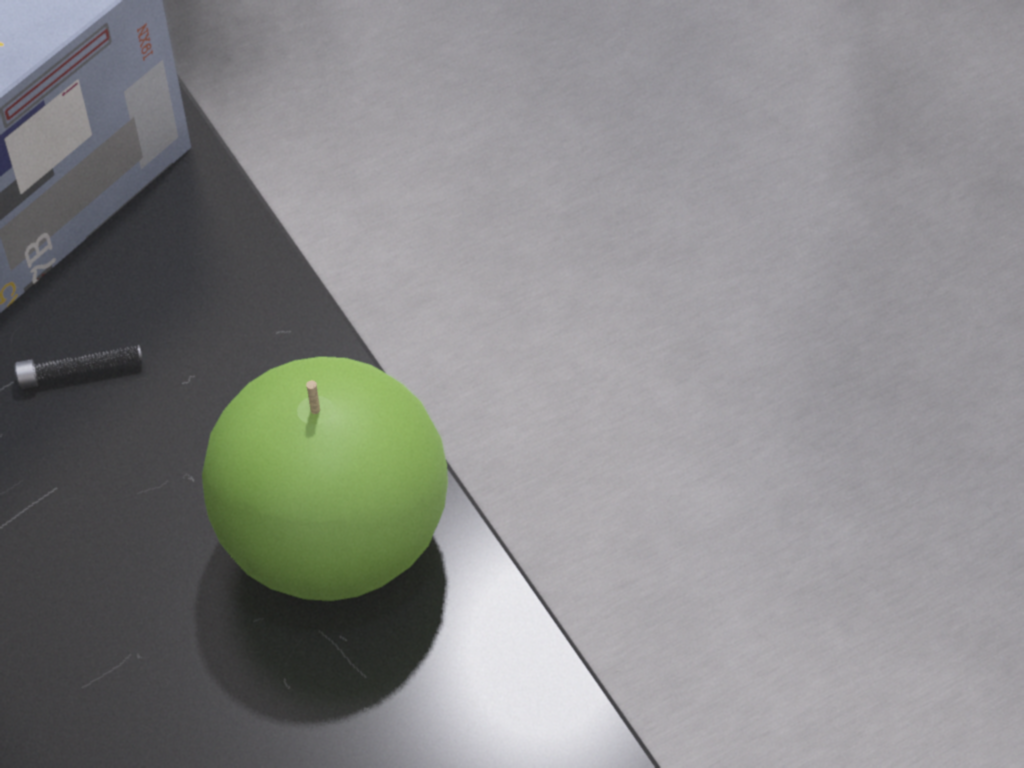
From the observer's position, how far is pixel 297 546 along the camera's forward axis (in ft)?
1.725

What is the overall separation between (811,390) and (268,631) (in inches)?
45.35

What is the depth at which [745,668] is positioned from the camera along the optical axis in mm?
1518

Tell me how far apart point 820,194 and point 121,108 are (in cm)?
123.0

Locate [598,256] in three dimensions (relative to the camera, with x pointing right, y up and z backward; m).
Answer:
(0.071, 0.104, -1.760)

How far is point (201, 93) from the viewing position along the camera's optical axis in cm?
188.8

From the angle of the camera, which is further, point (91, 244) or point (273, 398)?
point (91, 244)

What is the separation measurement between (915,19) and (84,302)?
141.9 centimetres

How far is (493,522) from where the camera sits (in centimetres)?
160.0

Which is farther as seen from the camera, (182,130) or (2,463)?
(182,130)

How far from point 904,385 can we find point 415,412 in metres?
1.177

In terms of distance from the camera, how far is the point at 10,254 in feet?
2.025

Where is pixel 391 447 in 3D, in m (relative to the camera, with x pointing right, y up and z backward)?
(-0.030, -0.016, -0.529)

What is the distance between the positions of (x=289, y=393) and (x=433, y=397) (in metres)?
1.139

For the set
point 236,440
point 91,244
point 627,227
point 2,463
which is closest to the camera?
point 236,440

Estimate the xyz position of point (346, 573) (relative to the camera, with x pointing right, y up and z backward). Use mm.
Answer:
(-41, -47, -532)

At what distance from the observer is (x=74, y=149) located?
0.619 metres

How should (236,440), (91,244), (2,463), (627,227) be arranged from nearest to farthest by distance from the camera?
(236,440)
(2,463)
(91,244)
(627,227)

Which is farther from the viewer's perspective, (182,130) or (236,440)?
(182,130)

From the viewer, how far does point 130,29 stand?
24.15 inches

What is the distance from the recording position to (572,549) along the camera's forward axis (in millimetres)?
1583

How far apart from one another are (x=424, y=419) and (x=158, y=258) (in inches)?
5.29

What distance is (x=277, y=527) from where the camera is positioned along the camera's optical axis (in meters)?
0.525
